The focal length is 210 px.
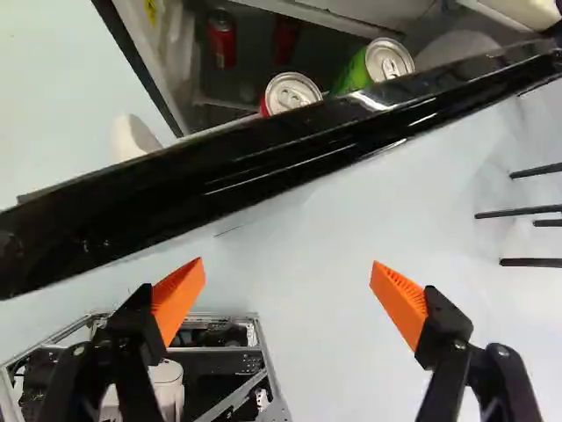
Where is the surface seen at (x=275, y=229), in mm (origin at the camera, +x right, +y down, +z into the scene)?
(-62, 46, 918)

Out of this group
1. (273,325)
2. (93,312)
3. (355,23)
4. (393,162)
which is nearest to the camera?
(355,23)

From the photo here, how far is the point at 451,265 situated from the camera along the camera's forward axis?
3.769 feet

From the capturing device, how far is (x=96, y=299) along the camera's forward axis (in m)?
0.734

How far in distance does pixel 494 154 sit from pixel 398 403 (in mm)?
1539

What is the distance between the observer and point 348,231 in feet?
3.290

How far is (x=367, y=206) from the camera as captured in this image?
1038 millimetres

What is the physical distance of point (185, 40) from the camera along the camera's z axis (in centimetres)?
36.5

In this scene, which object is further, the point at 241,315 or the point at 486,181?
the point at 486,181

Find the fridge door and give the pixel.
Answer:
[220,171]

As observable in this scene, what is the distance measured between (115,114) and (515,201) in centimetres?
220.6

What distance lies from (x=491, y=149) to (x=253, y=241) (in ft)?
5.112

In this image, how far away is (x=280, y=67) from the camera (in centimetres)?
53.2

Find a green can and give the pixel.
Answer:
(378, 67)

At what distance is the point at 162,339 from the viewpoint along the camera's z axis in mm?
120

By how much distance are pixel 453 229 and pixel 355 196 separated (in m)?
0.641

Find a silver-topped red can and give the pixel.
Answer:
(291,92)

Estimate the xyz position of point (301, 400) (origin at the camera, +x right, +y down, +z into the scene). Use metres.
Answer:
(0.053, 0.779, 0.894)

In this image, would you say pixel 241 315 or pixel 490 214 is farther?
pixel 490 214

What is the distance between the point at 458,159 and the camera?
120.5 cm
